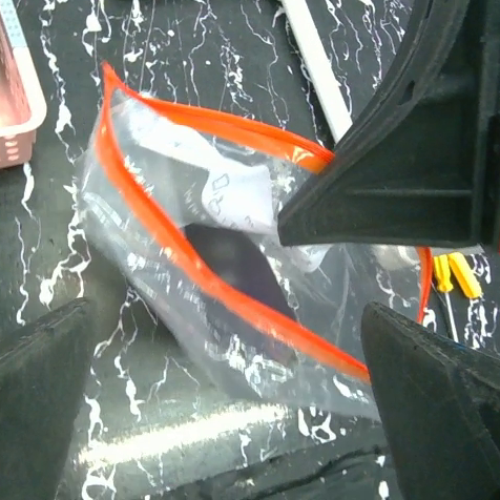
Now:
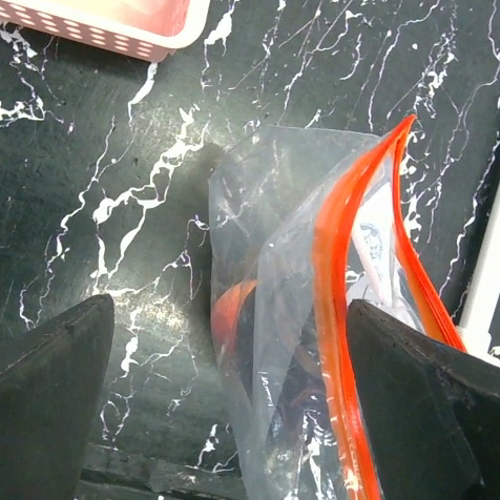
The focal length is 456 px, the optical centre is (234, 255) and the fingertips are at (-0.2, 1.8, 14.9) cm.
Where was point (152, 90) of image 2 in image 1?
[36, 183]
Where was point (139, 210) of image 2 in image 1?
[74, 276]
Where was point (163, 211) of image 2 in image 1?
[94, 267]
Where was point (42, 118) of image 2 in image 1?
out of view
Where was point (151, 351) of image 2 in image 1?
[149, 384]
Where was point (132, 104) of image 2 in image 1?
[25, 201]
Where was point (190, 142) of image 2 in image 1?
[85, 205]
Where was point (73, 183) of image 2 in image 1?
[10, 283]
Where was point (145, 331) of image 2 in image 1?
[134, 371]
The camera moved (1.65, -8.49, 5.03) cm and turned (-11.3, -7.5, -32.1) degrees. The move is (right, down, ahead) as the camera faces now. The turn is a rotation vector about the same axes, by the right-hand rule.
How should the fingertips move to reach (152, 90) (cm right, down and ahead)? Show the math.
Match in image 1: (36, 183)
Lens distortion: small
Corrected for the turn = (36, 183) rotated by (11.3, 7.5, 32.1) degrees = (184, 13)
Parallax in y = 13 − 90 = -77 px
Pixels from centre = 13 − 255 = -242 px
Depth = (focal length × move down − pixels from centre × move ahead) ÷ parallax = (456 × (-8.49) − (-242) × 5.03) ÷ (-77) = (-3871.44 − (-1217.26)) ÷ (-77) = -2654.18 ÷ (-77) = 34.5 cm
Right of the camera = (x − centre x) × depth ÷ focal length = (152 − 234) × 34.5 ÷ 456 = -6.2 cm
Down from the camera = (y − centre y) × depth ÷ focal length = (90 − 255) × 34.5 ÷ 456 = -12.5 cm
Offset = (right, down, depth) − fingertips = (-6.2, -12.5, 34.5) − (-0.2, 1.8, 14.9) = (-6.0, -14.3, 19.6) cm
Is that point where the fingertips would close? no
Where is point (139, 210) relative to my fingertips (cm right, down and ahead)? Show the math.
Match in image 1: (74, 276)
Lens distortion: small
Corrected for the turn = (74, 276) rotated by (11.3, 7.5, 32.1) degrees = (170, 119)
Parallax in y = 119 − 210 = -91 px
Pixels from centre = 119 − 255 = -136 px
Depth = (focal length × move down − pixels from centre × move ahead) ÷ parallax = (456 × (-8.49) − (-136) × 5.03) ÷ (-91) = (-3871.44 − (-684.08)) ÷ (-91) = -3187.36 ÷ (-91) = 35.0 cm
Right of the camera = (x − centre x) × depth ÷ focal length = (139 − 234) × 35.0 ÷ 456 = -7.3 cm
Down from the camera = (y − centre y) × depth ÷ focal length = (210 − 255) × 35.0 ÷ 456 = -3.5 cm
Offset = (right, down, depth) − fingertips = (-7.3, -3.5, 35.0) − (-0.2, 1.8, 14.9) = (-7.1, -5.3, 20.1) cm
Is that point where the fingertips would close? no
